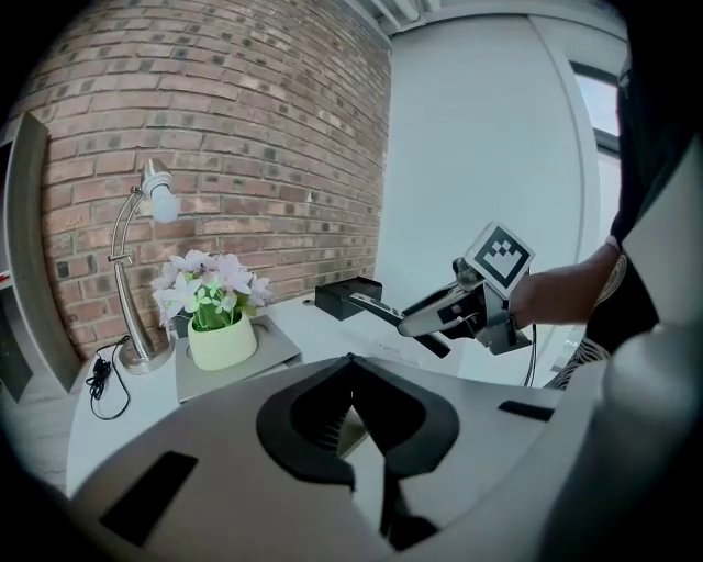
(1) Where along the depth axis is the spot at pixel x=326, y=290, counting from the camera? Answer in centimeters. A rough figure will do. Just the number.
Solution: 56
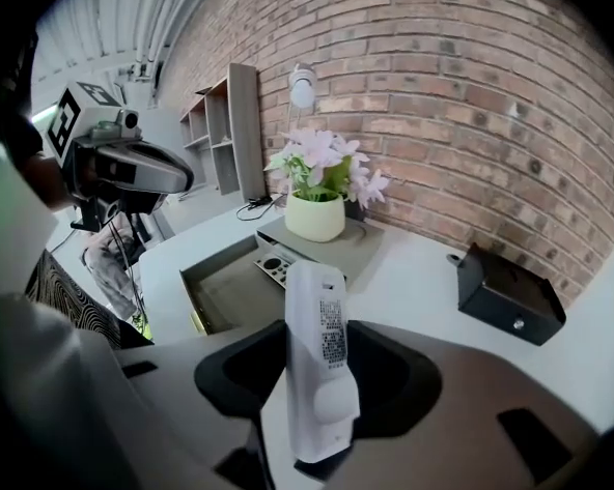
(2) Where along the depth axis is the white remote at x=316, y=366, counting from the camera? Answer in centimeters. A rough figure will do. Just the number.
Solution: 8
